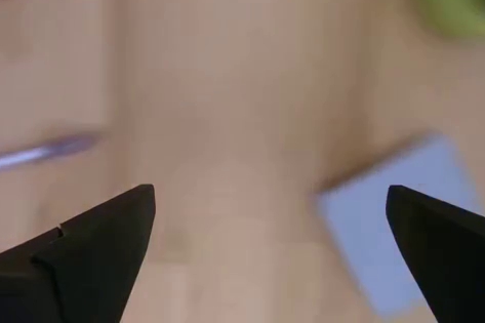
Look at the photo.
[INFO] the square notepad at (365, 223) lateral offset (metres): 0.054 to the right
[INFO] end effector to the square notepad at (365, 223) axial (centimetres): 5.3
